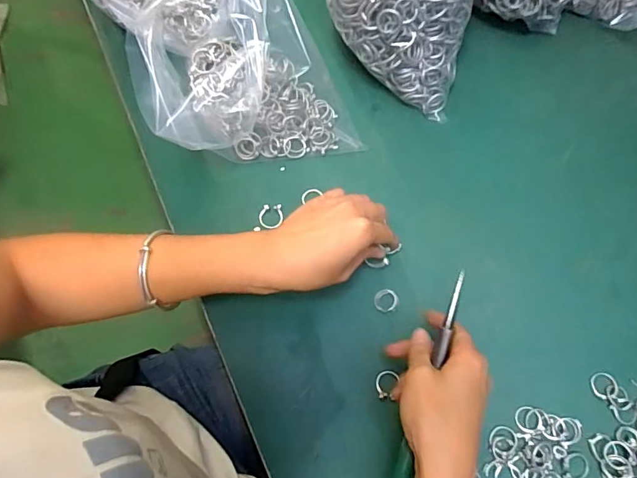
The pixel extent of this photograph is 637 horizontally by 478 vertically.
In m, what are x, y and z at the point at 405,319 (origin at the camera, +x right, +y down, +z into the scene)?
(0.078, 0.072, 0.394)

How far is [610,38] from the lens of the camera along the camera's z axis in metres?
0.506

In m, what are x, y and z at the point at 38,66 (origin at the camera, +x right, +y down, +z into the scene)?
(-0.830, -0.507, 1.418)

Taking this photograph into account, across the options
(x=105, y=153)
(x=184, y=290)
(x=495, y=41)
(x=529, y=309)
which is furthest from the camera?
(x=105, y=153)

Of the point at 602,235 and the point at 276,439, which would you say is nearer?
the point at 276,439

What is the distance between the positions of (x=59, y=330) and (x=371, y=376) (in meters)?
0.371

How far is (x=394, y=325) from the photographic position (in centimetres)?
39.4

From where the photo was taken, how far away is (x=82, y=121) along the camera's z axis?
135.2 cm

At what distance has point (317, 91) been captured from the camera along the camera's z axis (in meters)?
0.485

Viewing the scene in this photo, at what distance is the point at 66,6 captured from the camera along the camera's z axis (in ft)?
4.850

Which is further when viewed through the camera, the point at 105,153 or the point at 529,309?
the point at 105,153

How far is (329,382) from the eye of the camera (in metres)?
0.384

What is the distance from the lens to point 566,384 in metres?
0.377

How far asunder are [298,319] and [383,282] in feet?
0.281

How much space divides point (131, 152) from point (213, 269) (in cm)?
112.3

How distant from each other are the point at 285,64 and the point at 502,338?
340mm

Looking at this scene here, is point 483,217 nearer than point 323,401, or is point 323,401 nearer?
point 323,401

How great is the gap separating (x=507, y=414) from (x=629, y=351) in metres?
0.132

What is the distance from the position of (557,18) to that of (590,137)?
14.4cm

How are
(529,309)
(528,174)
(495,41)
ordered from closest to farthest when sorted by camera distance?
(529,309) → (528,174) → (495,41)

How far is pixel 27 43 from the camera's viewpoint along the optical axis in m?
1.454

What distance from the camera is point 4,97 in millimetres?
1392

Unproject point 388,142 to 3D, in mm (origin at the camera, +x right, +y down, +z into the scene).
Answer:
(74, -100, 473)
